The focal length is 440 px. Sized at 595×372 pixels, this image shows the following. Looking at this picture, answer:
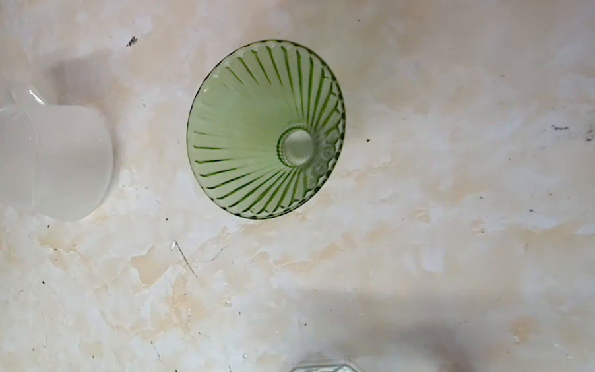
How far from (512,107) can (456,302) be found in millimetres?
111

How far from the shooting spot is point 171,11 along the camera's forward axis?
0.38 metres

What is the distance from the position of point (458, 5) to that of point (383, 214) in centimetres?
12.6

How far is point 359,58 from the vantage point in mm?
329

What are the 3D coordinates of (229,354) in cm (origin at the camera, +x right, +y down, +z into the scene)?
(-5.4, 12.3, 33.8)

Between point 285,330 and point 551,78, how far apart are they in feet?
0.70

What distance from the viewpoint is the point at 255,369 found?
13.04 inches

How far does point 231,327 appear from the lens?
0.34 meters

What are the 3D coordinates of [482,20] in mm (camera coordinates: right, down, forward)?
(103, -91, 309)

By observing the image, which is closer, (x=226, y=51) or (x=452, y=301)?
(x=452, y=301)

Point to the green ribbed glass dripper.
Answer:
[266,128]

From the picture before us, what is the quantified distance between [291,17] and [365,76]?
7.1cm

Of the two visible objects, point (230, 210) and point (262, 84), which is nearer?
point (230, 210)

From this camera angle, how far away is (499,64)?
30.4 centimetres

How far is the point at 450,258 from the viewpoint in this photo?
0.30m

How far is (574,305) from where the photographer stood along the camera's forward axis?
0.930 feet

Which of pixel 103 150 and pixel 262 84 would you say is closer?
pixel 262 84

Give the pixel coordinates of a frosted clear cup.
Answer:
(49, 159)

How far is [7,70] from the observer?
17.39 inches
